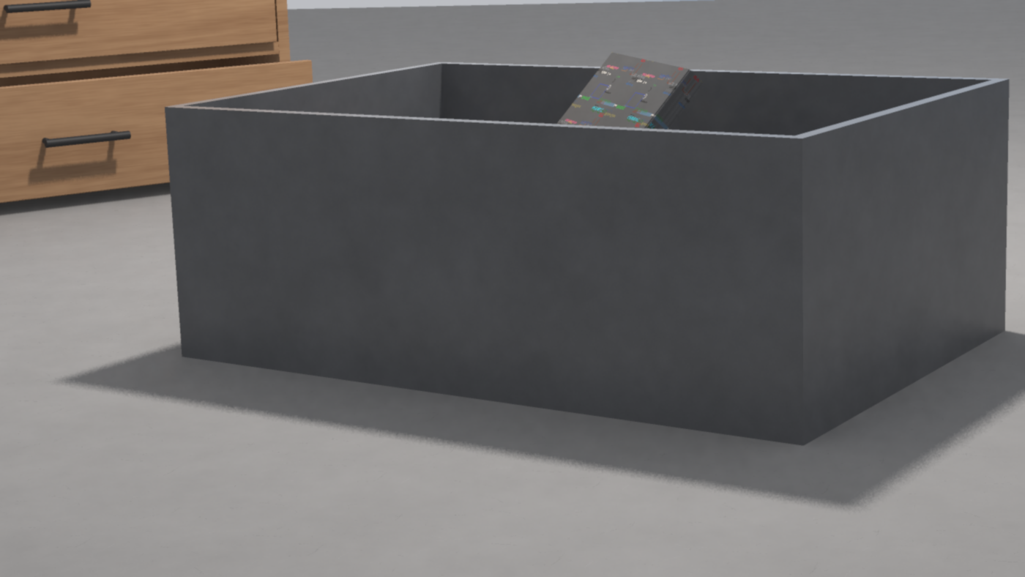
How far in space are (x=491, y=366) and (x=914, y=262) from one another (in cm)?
34.0

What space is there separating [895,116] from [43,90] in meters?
1.367

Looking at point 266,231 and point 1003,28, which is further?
point 1003,28

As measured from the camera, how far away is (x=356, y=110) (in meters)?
1.904

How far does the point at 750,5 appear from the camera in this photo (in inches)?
231.48

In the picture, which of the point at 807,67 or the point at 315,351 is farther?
the point at 807,67

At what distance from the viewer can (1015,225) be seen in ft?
7.319

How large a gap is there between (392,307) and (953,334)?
46.2cm

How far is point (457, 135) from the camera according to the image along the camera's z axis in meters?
1.536

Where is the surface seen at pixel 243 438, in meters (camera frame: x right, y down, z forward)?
(-0.201, 0.112, 1.485)

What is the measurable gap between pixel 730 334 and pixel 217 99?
55.5cm

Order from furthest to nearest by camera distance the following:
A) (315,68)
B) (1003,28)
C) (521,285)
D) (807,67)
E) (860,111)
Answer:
(1003,28) > (315,68) > (807,67) > (860,111) > (521,285)

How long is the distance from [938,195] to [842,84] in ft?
0.715

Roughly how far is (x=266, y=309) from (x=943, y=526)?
665 mm

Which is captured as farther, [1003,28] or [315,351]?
[1003,28]

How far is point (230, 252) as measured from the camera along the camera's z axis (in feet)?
5.552

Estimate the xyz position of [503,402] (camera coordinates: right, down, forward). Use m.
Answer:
(-0.007, 0.089, 1.559)

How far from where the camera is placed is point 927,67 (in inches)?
155.66

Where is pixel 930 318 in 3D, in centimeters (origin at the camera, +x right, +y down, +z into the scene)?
(33.5, 2.4, 159.5)

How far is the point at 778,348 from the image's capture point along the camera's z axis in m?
1.413

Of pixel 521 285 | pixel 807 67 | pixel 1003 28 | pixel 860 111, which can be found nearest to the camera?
pixel 521 285

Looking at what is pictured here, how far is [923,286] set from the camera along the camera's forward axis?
5.172 ft

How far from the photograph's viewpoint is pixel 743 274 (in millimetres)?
1418
